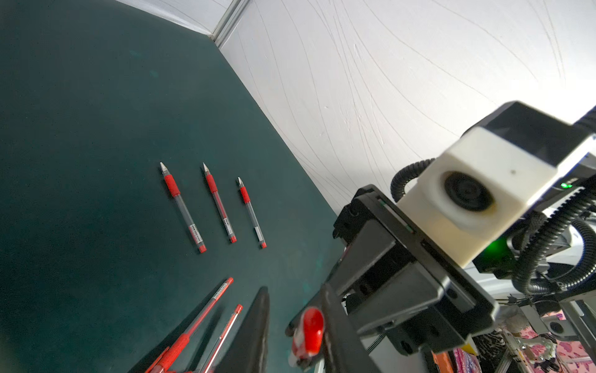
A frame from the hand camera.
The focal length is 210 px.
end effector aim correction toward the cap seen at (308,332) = right 5 mm; down 2 mm
